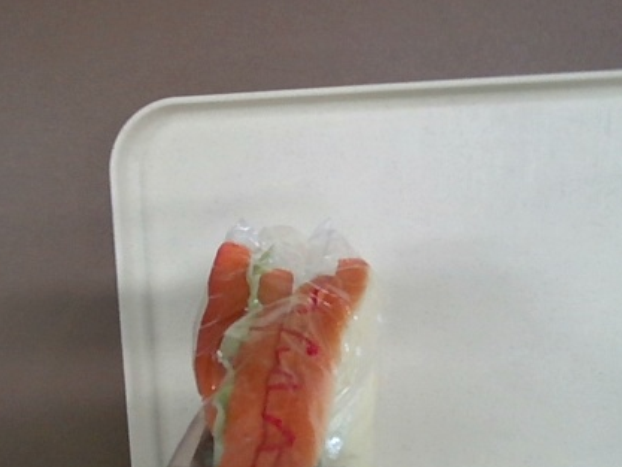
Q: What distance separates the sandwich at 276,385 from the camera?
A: about 5.1 inches
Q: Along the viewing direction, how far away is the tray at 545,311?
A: about 10.7 inches
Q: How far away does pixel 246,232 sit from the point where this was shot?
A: about 10.8 inches
